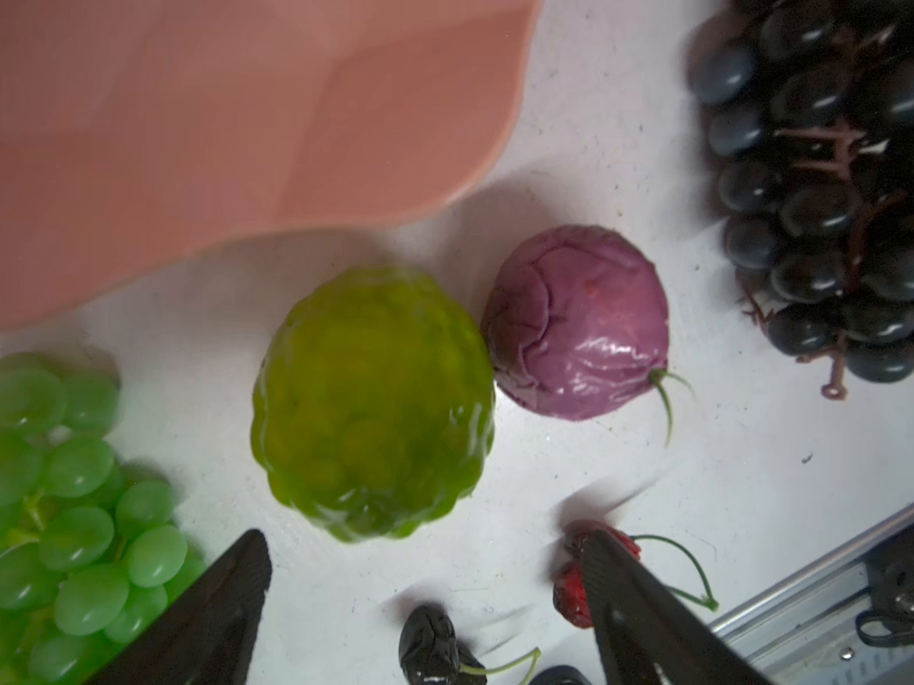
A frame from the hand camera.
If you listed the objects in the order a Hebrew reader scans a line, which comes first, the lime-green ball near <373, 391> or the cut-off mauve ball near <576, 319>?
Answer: the cut-off mauve ball
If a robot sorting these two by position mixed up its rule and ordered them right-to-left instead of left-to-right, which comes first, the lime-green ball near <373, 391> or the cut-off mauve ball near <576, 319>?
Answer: the cut-off mauve ball
